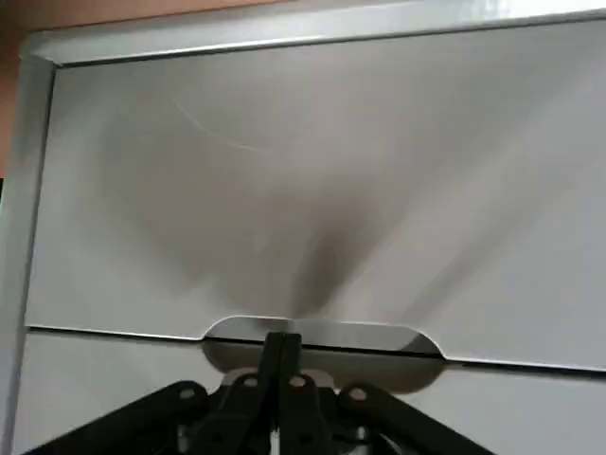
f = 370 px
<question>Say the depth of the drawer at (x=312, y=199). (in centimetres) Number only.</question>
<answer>17.1</answer>
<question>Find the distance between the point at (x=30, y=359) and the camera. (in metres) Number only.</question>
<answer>0.192</answer>
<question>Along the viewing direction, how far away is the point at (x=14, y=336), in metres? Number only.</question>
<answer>0.193</answer>
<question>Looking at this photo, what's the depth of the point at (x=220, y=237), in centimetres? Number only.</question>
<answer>17.8</answer>
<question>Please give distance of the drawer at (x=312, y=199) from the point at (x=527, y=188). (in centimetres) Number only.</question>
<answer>9.2</answer>
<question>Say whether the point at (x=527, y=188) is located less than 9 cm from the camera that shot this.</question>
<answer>No.</answer>
